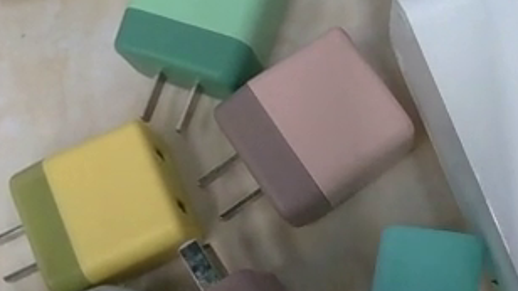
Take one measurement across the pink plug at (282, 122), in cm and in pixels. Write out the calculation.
Actual size ≈ 4.3 cm
Edge pixels: (252, 79), (340, 202)
Size in the image = √((340 − 252)² + (202 − 79)²) = 151 px
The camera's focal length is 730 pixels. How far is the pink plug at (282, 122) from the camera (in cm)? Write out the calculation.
Distance = focal length × actual size / size in the image = 730 × 4.3 / 151 = 20.8 cm
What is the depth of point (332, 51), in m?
0.207
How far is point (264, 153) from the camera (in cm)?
20.6
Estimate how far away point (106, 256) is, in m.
0.208
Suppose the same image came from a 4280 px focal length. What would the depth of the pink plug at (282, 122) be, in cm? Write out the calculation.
Distance = focal length × actual size / size in the image = 4280 × 4.3 / 151 = 121.9 cm
